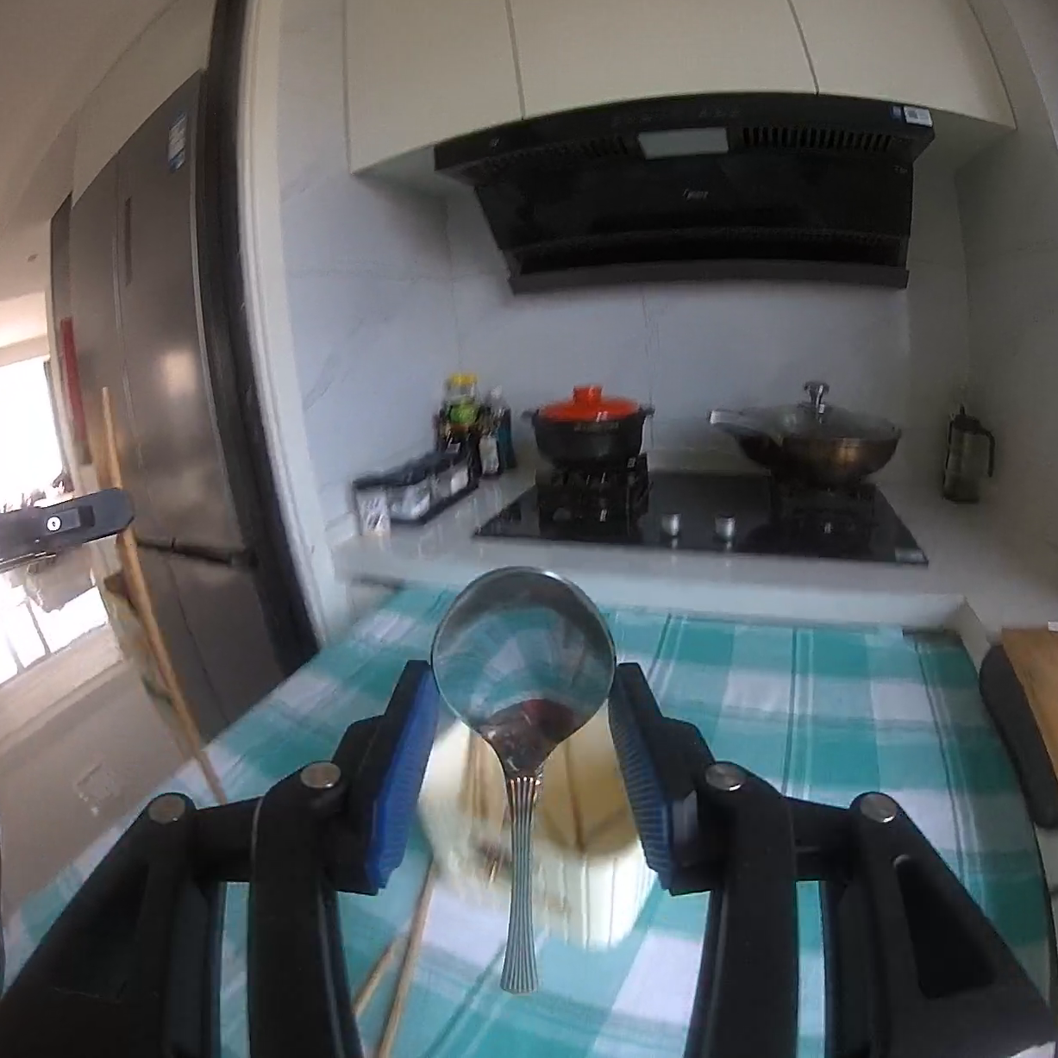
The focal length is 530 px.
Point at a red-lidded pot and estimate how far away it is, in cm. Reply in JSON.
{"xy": [590, 429], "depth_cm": 92.4}
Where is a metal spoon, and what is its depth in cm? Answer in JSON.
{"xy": [522, 659], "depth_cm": 12.3}
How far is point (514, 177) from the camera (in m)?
0.882
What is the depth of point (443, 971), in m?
0.282
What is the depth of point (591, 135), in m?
0.694
